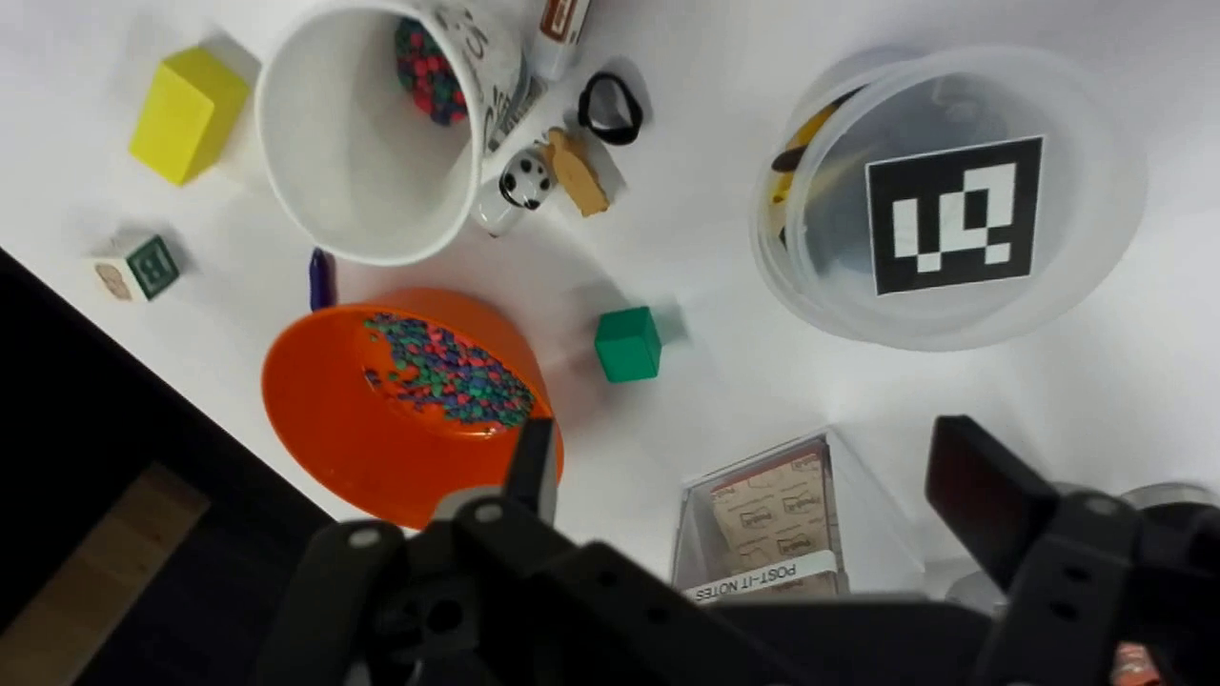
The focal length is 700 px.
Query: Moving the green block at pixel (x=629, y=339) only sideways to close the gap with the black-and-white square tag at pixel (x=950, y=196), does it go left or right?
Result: Right
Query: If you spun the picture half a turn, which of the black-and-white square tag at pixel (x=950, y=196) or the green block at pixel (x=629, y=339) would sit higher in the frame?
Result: The green block
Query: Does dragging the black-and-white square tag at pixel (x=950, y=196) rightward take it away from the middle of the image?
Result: Yes
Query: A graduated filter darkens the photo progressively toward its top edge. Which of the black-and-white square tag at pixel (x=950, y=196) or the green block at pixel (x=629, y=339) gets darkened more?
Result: The black-and-white square tag
